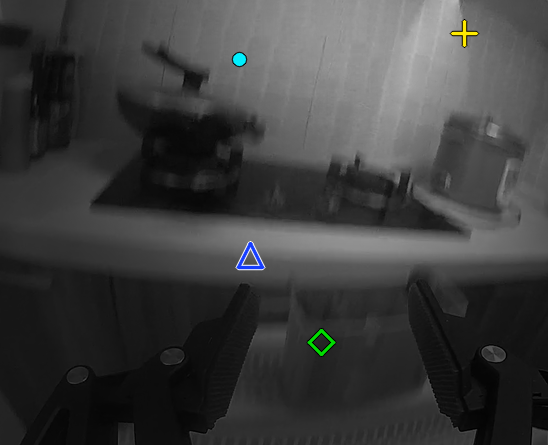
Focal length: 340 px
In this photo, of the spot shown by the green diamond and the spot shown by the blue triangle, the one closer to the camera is the spot shown by the green diamond.
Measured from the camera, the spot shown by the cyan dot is 885mm away.
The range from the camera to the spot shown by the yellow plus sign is 908mm.
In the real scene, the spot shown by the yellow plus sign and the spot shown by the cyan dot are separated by 785mm, point to point.
